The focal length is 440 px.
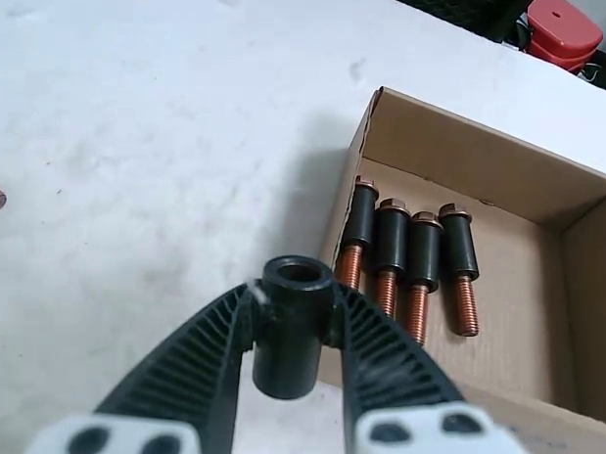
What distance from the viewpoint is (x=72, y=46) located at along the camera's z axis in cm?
27.1

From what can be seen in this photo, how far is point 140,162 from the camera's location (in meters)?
0.236

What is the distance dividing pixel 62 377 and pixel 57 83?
0.544 ft

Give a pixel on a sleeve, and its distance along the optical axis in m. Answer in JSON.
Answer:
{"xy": [288, 344], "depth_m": 0.124}

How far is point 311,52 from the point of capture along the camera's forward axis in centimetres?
32.2

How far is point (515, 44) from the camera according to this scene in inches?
24.00

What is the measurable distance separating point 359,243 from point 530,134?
19.5 centimetres

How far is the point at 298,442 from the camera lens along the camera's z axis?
0.592ft

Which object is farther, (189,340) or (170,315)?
(170,315)

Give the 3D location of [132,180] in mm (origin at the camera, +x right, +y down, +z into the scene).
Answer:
(-87, -24, 229)

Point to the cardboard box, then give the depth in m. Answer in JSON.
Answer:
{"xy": [462, 155], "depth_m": 0.253}

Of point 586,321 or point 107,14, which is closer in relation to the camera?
point 586,321

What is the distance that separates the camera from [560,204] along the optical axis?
0.263 meters

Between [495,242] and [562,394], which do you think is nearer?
[562,394]

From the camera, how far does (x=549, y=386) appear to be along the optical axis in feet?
0.715

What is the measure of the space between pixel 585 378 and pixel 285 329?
18.3 centimetres

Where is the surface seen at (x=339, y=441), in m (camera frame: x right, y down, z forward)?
(0.015, 0.090, 0.184)

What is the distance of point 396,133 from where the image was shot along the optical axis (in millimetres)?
253

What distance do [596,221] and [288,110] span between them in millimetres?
196
